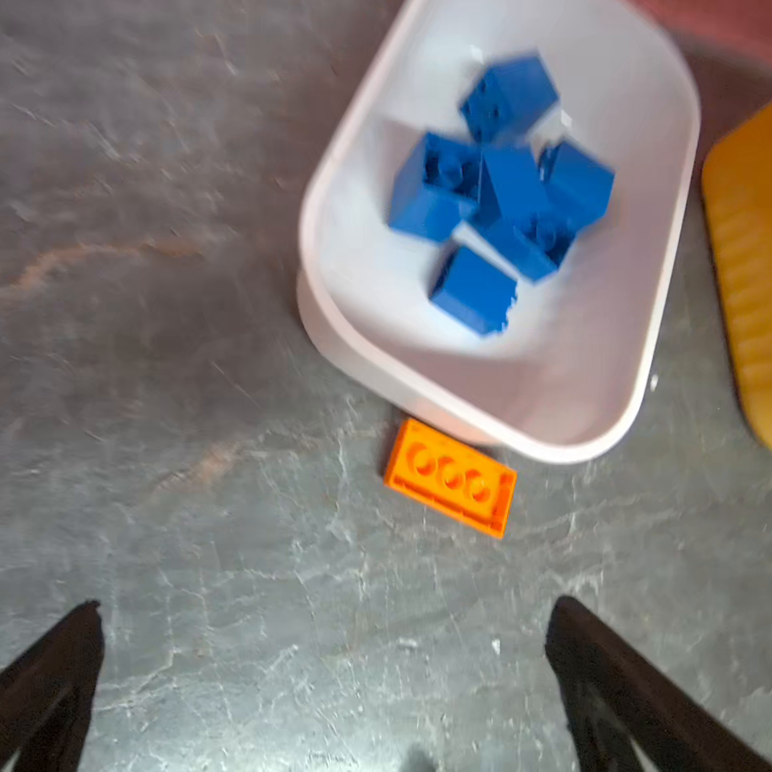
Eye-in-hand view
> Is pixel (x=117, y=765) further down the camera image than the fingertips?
Yes.
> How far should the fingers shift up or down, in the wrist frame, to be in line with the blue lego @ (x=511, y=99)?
Up 10.0 centimetres.
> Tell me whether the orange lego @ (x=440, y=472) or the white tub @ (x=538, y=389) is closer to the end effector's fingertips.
The orange lego.
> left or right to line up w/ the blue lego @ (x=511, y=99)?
Right.
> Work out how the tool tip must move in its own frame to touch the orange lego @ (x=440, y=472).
Right 5.8 centimetres, down 5.5 centimetres, forward 11.5 centimetres.
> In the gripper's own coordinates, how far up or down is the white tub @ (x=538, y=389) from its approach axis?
Down 3.2 centimetres.
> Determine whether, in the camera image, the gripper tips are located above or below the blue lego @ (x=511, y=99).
Below.
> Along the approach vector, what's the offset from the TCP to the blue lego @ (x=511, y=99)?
22.9 centimetres.
